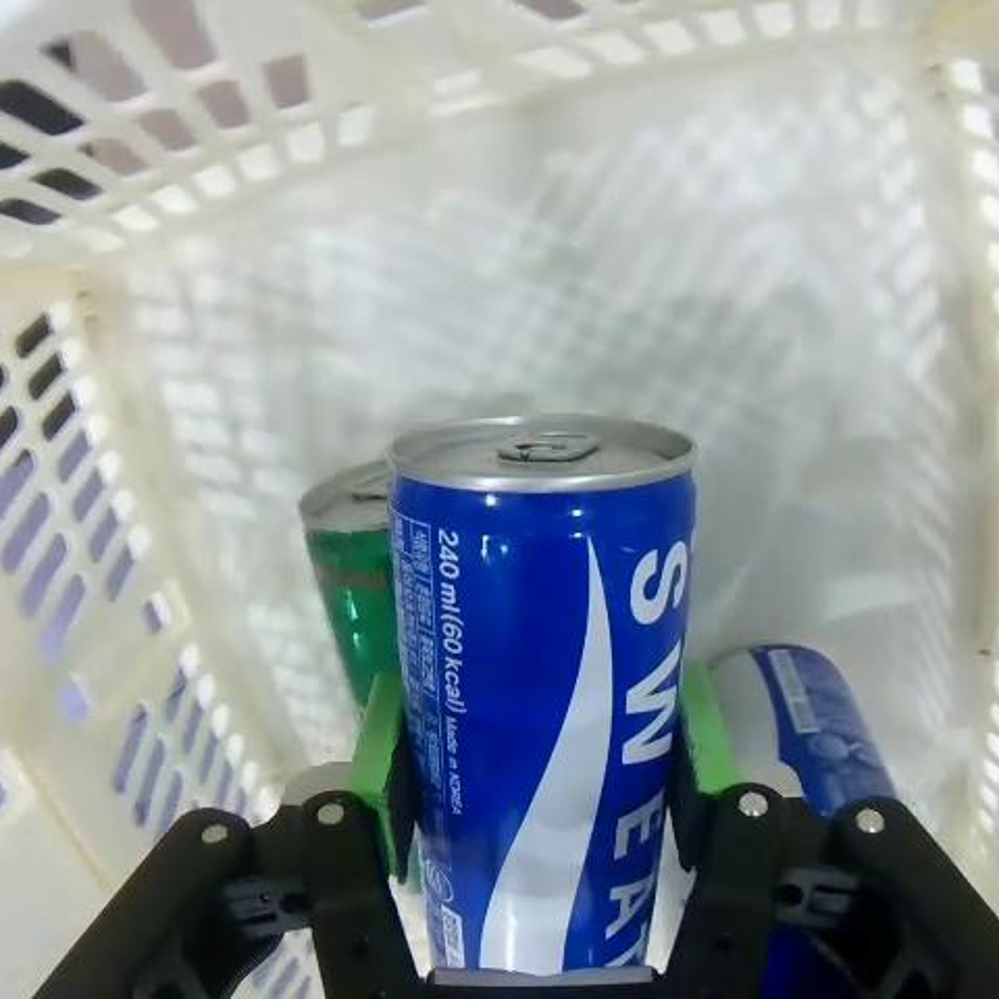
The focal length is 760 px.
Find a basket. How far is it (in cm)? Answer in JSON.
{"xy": [171, 250], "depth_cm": 18.4}
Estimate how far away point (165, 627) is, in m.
0.20
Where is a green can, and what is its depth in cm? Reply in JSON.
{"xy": [342, 510], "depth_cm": 16.2}
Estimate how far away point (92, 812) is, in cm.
15.0
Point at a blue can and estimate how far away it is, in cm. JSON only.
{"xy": [540, 529], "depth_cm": 10.3}
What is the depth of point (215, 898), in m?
0.09
